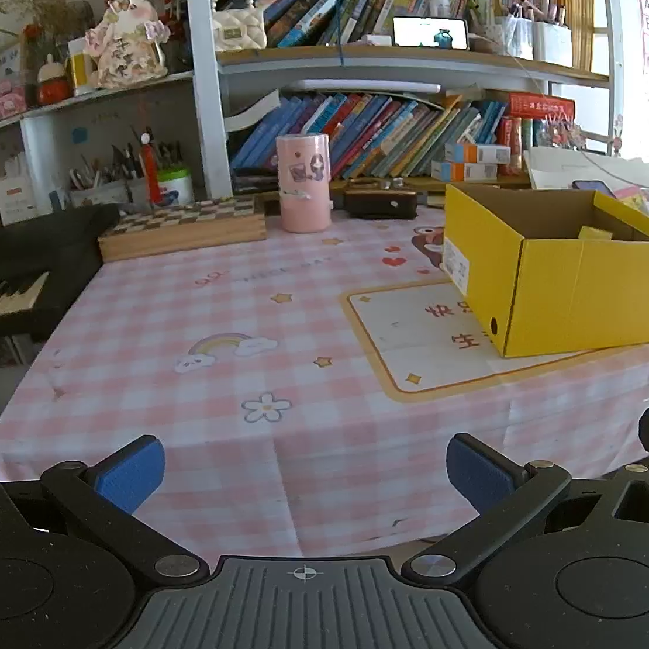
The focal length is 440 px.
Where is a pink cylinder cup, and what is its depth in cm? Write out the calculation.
Position in the image: (304, 182)
Edges: (279, 185), (329, 182)
Apparent size = sqrt((329 - 279)**2 + (185 - 182)**2) = 50 px
Actual size ~ 8.2 cm
Depth = focal length * actual size / apparent size = 440 * 8.2 / 50 = 72.2 cm
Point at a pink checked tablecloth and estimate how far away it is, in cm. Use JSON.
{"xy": [200, 351], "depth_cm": 42.6}
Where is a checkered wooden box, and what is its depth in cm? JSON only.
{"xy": [183, 228], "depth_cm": 67.1}
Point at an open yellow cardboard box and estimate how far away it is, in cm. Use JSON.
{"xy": [575, 286], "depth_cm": 33.5}
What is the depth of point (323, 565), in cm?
6.1
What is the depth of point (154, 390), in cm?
37.6
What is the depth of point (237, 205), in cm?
73.2
